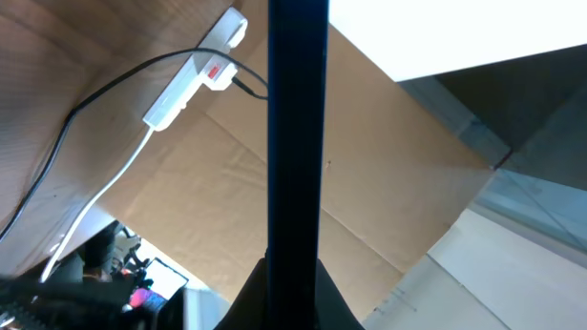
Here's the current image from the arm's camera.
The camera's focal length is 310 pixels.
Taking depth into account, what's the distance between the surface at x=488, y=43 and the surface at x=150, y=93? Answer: 505 millimeters
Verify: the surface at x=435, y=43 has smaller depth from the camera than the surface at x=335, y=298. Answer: no
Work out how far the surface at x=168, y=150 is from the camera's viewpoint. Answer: 836 millimeters
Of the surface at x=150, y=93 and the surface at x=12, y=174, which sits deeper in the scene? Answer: the surface at x=150, y=93
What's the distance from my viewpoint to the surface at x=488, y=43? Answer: 477 millimeters
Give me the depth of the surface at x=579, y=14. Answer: 337 millimeters
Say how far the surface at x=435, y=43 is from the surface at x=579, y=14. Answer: 253 millimeters
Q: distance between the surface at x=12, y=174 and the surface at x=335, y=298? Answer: 307 millimeters
